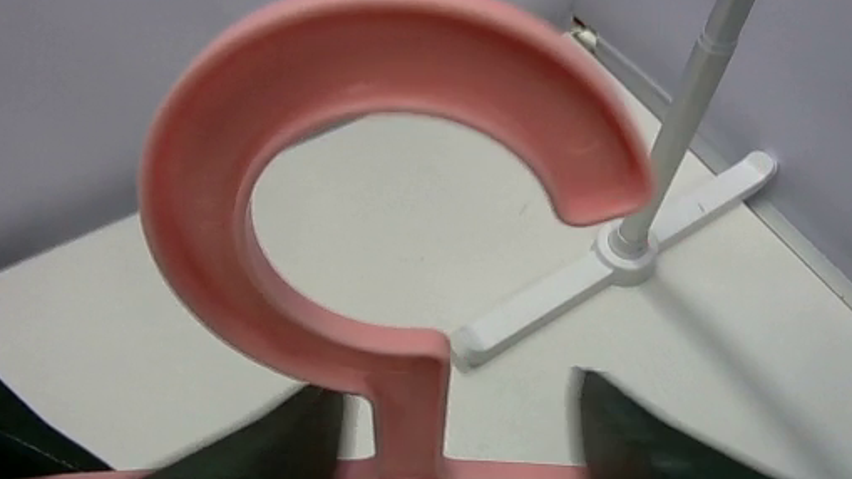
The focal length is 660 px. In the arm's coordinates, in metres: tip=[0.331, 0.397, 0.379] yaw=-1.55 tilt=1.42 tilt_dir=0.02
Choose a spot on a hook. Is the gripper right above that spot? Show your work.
Hook: at (397, 51)
Going straight down, the gripper lands at: (457, 382)
Error right in the image ~ -0.007 m
Error up in the image ~ -0.007 m (as if seen from straight overhead; perspective puts the point's pixel above the landing spot)
Image right, in the arm's axes = (cos(yaw), sin(yaw)) = (cos(-1.55), sin(-1.55)) = (0.021, -1.000)
Image up, in the arm's axes = (-sin(yaw), cos(yaw)) = (1.000, 0.021)
Move = error right * image right + error up * image up = -0.007 * (0.021, -1.000) + (-0.007) * (1.000, 0.021) = (-0.007, 0.007) m
Goal = tip + move = (0.331, 0.397) + (-0.007, 0.007) = (0.324, 0.404) m
Length of the move = sqrt((-0.007)**2 + 0.007**2) = 0.010 m
Lined up (within 0.02 m)? 0.010 < 0.02, so yes
